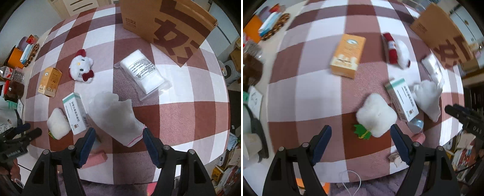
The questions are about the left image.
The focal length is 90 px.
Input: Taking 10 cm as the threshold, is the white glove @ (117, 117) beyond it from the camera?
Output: yes
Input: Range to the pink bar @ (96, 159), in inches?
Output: 6.9 in
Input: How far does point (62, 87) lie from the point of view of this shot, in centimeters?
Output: 23.5 cm
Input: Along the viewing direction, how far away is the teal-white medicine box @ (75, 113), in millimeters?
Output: 185 mm
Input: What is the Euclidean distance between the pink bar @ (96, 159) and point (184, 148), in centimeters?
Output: 21.6 cm
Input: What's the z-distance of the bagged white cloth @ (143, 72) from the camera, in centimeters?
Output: 17.7 cm
